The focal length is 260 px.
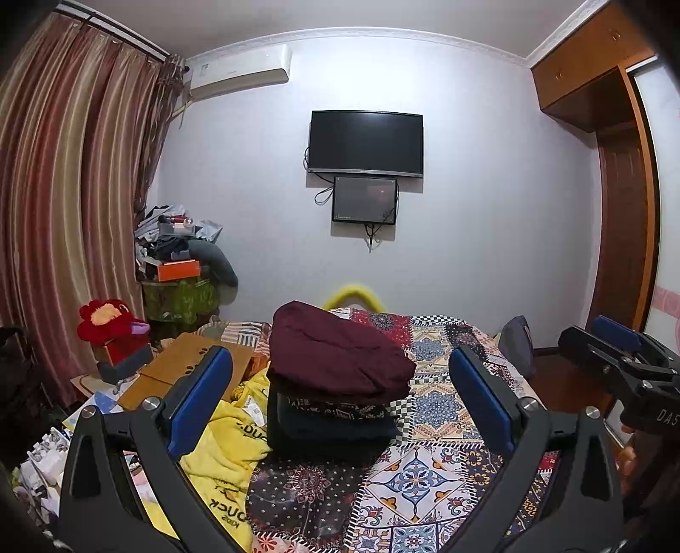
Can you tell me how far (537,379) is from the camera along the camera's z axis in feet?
4.450

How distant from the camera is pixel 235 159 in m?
1.618

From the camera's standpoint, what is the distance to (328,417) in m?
0.426

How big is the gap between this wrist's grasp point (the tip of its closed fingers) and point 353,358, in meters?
0.325

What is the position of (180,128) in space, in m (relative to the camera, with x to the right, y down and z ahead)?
(-1.316, -1.193, 1.600)

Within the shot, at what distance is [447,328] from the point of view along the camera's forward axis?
37.98 inches

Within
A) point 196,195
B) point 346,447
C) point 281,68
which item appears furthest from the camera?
point 196,195

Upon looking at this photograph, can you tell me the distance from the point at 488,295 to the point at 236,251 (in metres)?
1.806

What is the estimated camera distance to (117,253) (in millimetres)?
1206

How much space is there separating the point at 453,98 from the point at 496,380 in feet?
6.378

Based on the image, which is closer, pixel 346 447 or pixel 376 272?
pixel 346 447

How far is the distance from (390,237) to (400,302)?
0.438 metres

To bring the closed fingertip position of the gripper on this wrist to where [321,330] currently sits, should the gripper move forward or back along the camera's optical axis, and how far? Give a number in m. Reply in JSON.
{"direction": "forward", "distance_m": 0.393}

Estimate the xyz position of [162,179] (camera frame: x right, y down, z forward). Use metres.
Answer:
(-1.478, -0.780, 1.690)

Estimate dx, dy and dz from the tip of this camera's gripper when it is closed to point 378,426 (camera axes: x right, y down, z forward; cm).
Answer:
(7.3, 25.8, 30.7)

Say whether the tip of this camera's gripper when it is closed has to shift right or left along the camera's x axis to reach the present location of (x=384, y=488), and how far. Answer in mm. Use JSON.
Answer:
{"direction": "right", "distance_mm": 76}

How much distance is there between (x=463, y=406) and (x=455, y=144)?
156.8cm

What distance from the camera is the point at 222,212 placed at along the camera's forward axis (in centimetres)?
169.6

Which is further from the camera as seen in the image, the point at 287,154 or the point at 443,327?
the point at 287,154

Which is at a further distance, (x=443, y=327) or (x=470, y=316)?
(x=470, y=316)

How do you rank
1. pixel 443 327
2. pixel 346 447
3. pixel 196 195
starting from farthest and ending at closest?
1. pixel 196 195
2. pixel 443 327
3. pixel 346 447

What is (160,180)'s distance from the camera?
5.552 feet

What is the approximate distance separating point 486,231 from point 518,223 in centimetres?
28.0

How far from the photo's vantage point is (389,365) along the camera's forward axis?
17.21 inches

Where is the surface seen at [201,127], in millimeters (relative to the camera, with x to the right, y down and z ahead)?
(-1086, -1138, 1589)

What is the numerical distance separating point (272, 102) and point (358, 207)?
1.002 m

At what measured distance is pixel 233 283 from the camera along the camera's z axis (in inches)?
68.03
